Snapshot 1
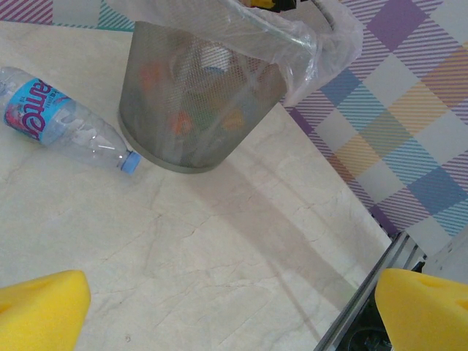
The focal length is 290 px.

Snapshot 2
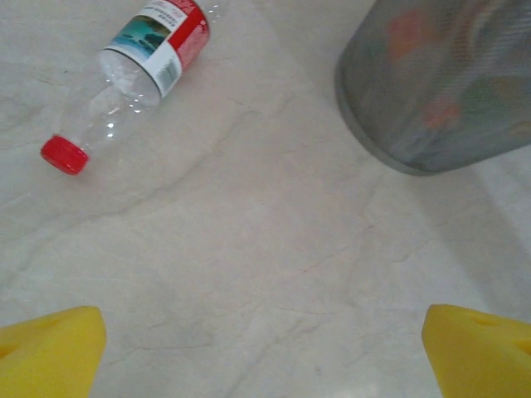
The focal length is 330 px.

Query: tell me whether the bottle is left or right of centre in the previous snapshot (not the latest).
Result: left
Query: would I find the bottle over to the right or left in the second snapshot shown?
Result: left
